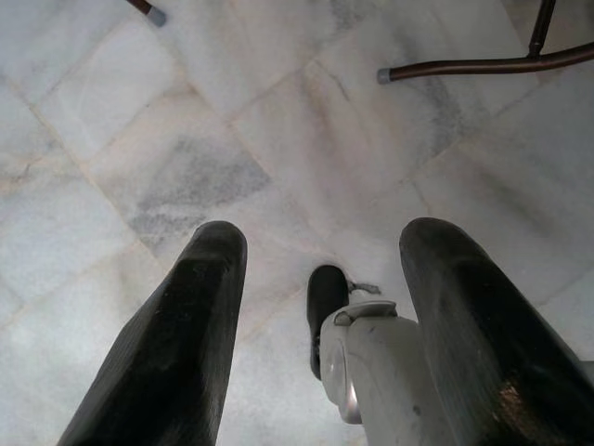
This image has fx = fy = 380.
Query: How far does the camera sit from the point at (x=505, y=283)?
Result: Looks like 7.1 centimeters.
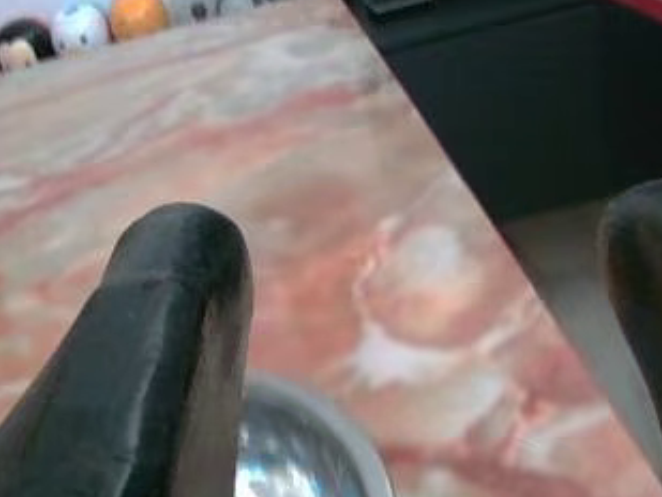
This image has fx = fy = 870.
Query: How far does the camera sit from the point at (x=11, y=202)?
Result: Looks like 55.1 centimeters.
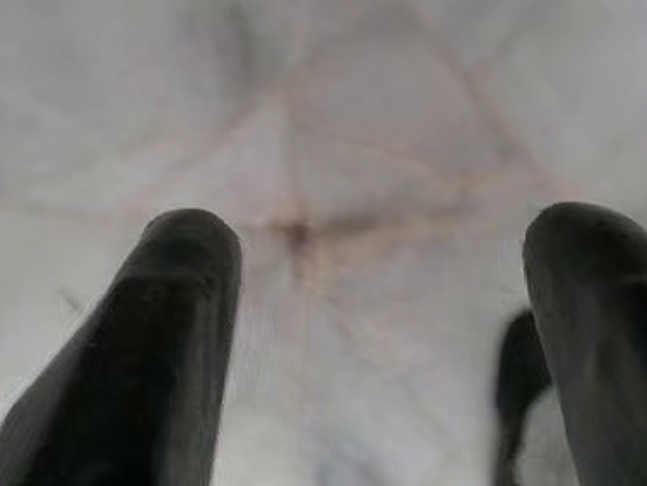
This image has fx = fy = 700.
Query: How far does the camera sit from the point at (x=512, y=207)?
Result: Looks like 64.9 centimeters.
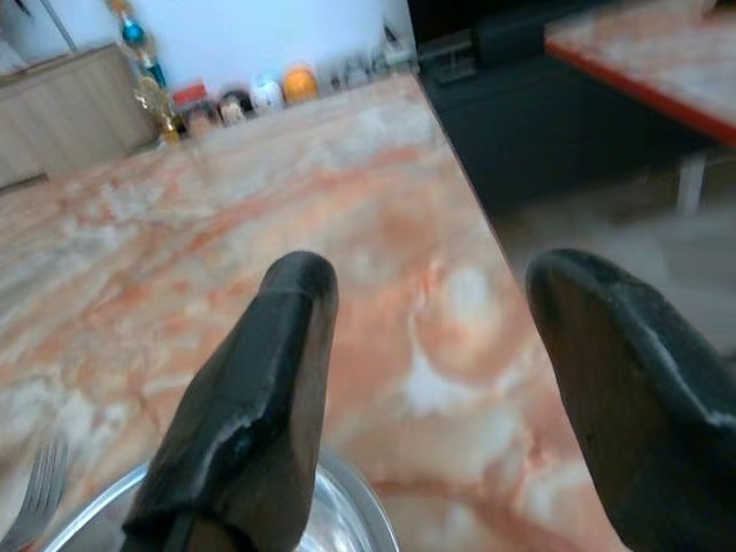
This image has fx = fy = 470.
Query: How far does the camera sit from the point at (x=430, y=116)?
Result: Looks like 58.2 centimeters.
